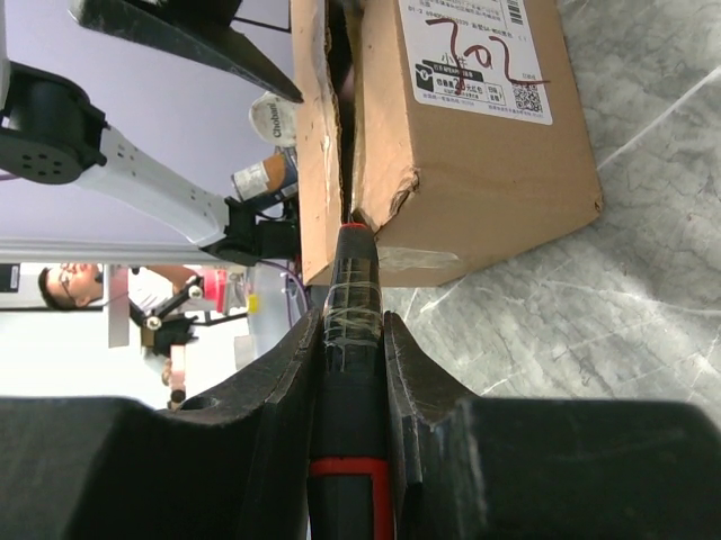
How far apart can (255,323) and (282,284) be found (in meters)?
0.324

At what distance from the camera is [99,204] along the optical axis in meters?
0.888

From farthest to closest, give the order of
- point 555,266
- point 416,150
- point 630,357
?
point 555,266 > point 630,357 > point 416,150

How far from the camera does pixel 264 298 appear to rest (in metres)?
0.998

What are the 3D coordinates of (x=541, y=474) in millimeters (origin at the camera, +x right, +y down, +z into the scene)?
(14, 17, 37)

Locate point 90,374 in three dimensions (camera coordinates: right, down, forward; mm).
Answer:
(-1840, 702, 2892)

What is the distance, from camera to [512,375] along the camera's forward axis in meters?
0.266

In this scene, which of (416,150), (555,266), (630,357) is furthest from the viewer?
(555,266)

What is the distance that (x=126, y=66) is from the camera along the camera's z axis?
73.8cm

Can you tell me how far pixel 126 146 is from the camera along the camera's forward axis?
0.490 metres

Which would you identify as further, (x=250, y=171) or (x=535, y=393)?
(x=250, y=171)

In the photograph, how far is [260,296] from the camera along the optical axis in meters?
1.046

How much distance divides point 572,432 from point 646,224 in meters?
0.188

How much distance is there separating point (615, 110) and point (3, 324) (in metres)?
3.911

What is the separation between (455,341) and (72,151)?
397 millimetres

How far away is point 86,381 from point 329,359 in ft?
11.073

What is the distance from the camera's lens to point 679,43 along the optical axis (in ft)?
0.588

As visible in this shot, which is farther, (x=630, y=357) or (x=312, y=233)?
(x=312, y=233)

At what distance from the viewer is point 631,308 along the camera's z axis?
0.197 meters

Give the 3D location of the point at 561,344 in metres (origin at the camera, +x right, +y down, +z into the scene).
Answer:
(0.102, 0.041, 0.233)

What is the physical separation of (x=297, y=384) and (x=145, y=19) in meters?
0.227

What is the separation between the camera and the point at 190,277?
1635mm

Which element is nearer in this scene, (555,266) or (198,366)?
(555,266)
